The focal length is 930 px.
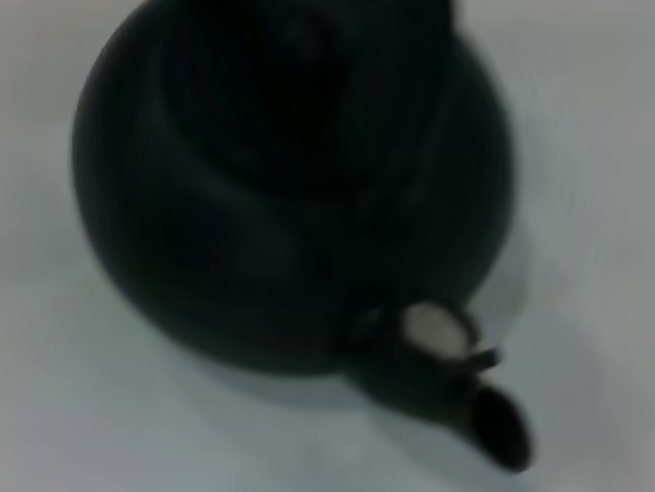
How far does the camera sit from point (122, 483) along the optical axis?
0.832ft

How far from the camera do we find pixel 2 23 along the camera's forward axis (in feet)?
1.04

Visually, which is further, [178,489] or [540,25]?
[540,25]

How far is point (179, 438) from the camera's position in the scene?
0.848 feet

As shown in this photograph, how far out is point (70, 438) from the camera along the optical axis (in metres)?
0.26

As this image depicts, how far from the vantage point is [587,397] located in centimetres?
25.8

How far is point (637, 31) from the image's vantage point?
0.33 m

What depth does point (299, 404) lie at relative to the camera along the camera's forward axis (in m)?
0.26

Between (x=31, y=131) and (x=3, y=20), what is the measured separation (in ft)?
0.15

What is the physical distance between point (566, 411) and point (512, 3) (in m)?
0.15

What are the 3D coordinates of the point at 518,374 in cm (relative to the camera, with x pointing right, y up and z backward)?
(5.3, -3.6, -26.1)

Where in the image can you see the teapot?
(295, 175)

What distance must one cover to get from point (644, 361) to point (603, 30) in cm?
12.1

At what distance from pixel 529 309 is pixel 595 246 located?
3.1 centimetres

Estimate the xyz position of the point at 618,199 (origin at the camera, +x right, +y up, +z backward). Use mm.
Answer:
(89, 14, -292)

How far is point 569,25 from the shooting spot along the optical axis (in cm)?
32.5

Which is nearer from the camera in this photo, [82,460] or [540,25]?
[82,460]
